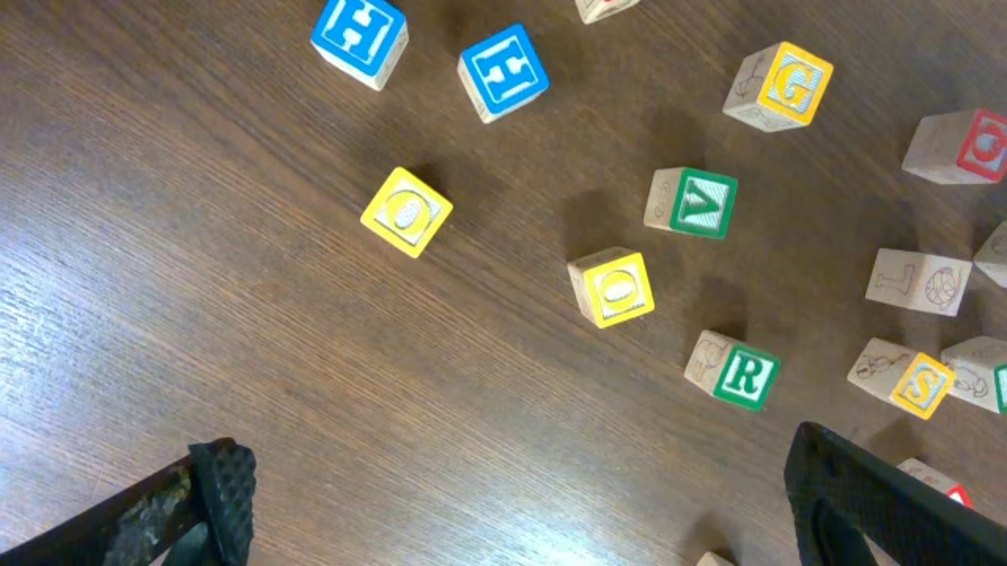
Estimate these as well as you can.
For the yellow block located at x=406, y=211, the width is 3.1 cm.
